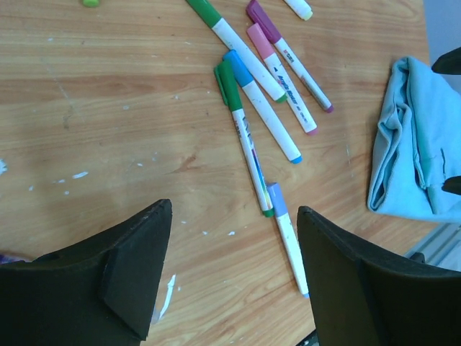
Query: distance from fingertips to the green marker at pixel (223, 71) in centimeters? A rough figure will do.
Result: 13
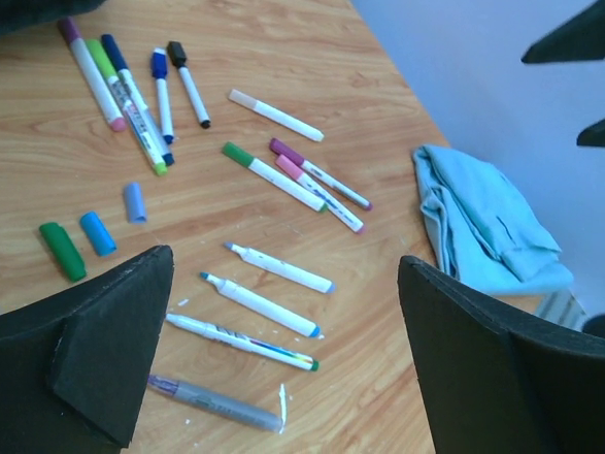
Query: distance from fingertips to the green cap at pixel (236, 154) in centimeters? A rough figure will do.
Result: 26
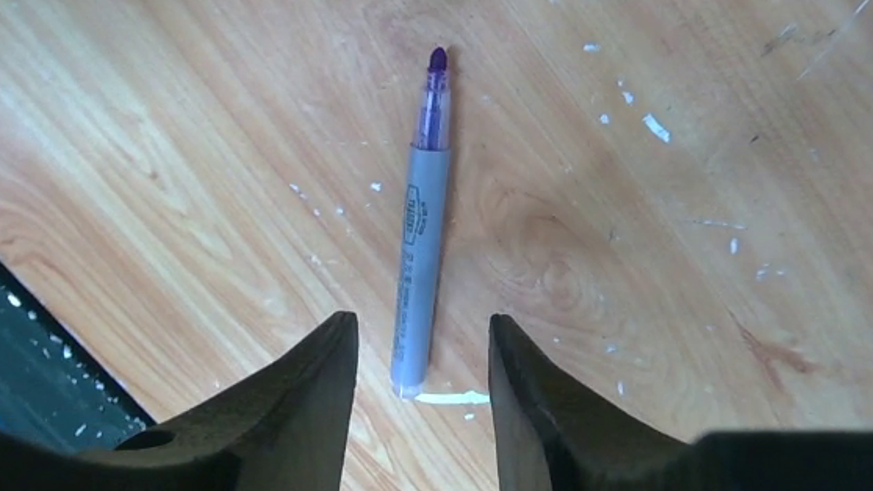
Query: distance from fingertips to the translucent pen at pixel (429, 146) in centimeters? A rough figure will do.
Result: 5
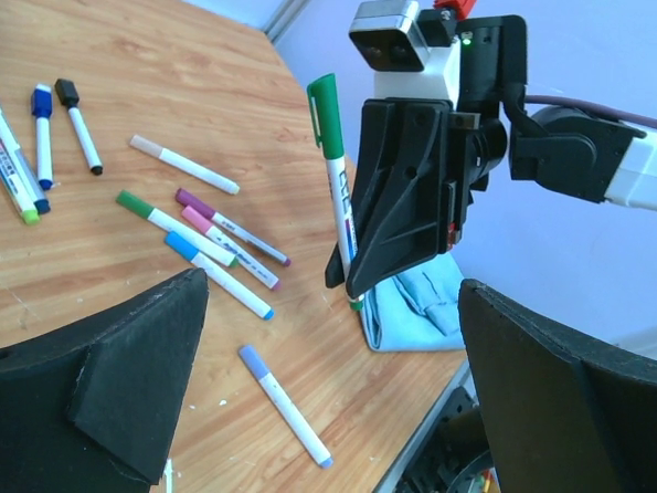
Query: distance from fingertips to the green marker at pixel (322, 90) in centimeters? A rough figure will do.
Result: 10
